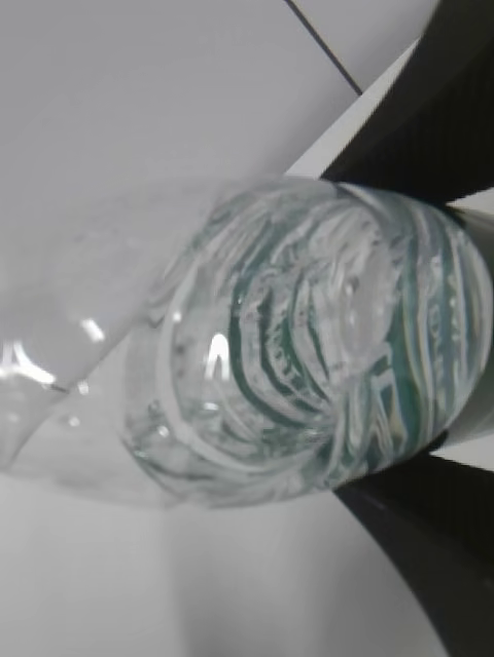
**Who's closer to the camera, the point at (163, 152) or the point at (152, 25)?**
the point at (152, 25)

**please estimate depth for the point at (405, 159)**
8.6 cm

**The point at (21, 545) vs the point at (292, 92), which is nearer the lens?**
the point at (292, 92)

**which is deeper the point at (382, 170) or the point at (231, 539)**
the point at (231, 539)

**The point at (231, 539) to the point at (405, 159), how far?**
30.5 cm

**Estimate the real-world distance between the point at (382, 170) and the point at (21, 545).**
54.3 cm

